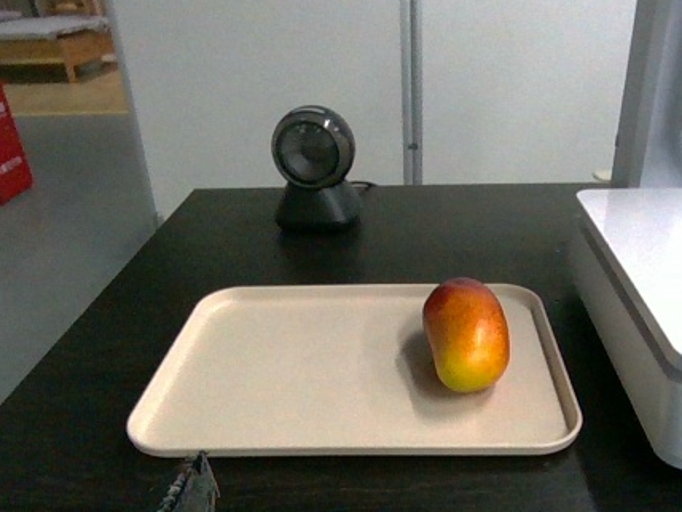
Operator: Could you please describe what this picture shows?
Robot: A red and yellow mango sits on a beige tray on a dark table, with a black device with a round head behind it and a white, box-like object to the right.
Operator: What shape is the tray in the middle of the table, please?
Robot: It is a rectangle with rounded corners.
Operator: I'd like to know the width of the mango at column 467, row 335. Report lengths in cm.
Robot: About 6 centimetres.
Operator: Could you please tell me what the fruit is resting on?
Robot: On the beige tray.
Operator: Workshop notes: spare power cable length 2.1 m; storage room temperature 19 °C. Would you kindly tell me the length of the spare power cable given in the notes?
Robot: The spare power cable is 2.1 m long.
